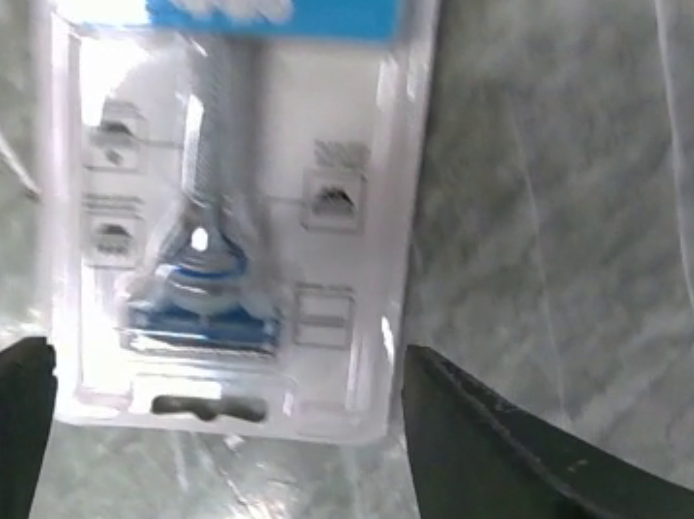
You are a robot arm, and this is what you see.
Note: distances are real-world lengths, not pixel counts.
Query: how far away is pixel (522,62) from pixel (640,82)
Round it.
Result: 3 centimetres
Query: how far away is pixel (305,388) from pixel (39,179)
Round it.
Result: 10 centimetres
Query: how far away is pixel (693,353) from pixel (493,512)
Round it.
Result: 15 centimetres
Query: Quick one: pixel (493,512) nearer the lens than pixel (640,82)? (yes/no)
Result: Yes
